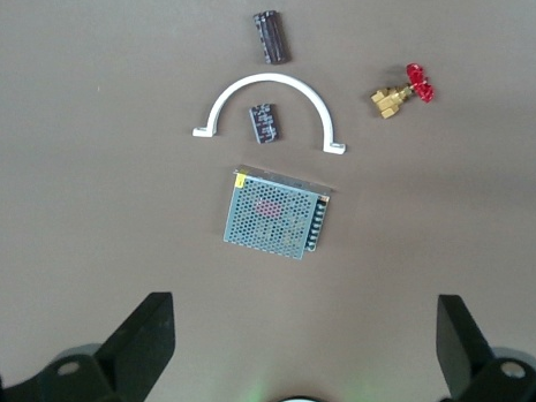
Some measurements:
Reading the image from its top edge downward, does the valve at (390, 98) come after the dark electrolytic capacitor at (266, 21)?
yes
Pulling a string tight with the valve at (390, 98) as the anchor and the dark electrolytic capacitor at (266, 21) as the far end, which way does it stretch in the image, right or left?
left
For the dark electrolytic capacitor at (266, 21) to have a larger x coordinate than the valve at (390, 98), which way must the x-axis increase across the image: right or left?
left
